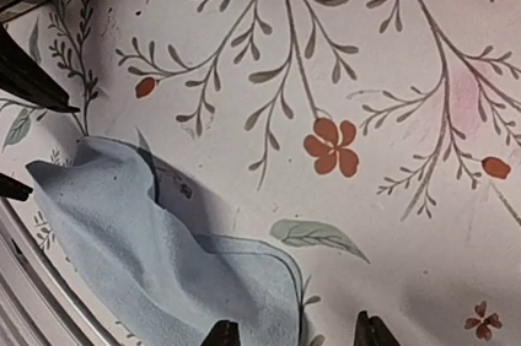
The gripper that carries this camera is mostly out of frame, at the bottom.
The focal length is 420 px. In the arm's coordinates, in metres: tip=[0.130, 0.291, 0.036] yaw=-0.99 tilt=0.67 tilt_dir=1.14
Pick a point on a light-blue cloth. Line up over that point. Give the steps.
Light-blue cloth: pixel (168, 281)
Where the gripper would land: (334, 303)
Offset right in the picture ~ -0.053 m
Offset up in the picture ~ 0.005 m
Picture right, in the arm's axes = (cos(yaw), sin(yaw)) = (cos(-0.99), sin(-0.99)) = (0.549, -0.836)
Picture up, in the arm's axes = (-sin(yaw), cos(yaw)) = (0.836, 0.549)
Move = offset right * picture right + offset up * picture up = -0.053 * (0.549, -0.836) + 0.005 * (0.836, 0.549) = (-0.025, 0.047) m
New position = tip + move = (0.130, 0.291) + (-0.025, 0.047) = (0.105, 0.338) m
Distance to move = sqrt((-0.025)**2 + 0.047**2) = 0.053 m
Lined up before the move (within 0.02 m)? 0.053 >= 0.02, so no
